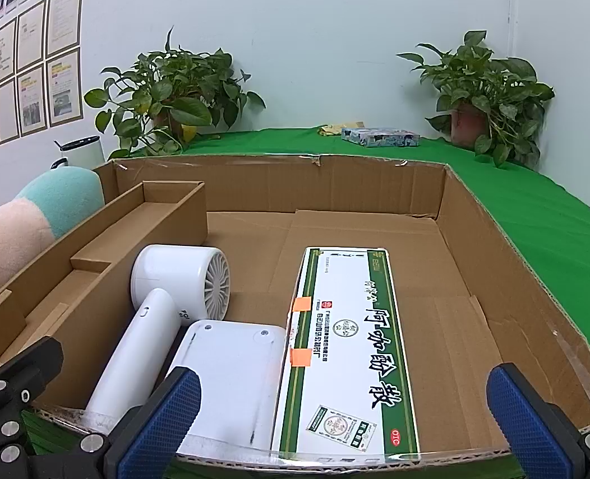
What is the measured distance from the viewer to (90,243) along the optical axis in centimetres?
27.6

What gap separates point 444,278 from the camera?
0.31 meters

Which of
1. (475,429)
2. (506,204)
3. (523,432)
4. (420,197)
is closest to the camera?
(523,432)

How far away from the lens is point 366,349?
0.18 metres

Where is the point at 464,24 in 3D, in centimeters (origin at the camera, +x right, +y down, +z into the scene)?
(54.4, -76.1, 90.3)

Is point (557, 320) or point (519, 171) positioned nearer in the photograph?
point (557, 320)

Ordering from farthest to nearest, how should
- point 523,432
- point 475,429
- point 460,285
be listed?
point 460,285 → point 475,429 → point 523,432

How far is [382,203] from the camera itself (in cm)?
42.6

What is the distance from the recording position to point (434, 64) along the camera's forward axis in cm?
98.0

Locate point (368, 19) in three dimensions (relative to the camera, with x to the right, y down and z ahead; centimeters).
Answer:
(21.8, -75.1, 97.0)

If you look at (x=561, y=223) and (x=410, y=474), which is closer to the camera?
(x=410, y=474)

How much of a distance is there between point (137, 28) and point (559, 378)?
5.065 ft

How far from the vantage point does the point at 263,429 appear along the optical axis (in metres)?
0.14

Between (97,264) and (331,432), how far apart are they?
224 millimetres

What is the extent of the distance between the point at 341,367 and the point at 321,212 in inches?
11.21

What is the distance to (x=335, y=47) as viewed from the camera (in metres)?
1.03

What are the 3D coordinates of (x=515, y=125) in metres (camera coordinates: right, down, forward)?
(0.577, -0.323, 0.745)

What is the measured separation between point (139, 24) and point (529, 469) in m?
1.54

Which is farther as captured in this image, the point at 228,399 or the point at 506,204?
the point at 506,204

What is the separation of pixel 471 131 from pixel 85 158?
0.96 meters

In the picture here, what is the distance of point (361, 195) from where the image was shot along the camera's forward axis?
0.42 m

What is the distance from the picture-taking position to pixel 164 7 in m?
1.03

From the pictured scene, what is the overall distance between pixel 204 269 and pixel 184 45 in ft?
3.95
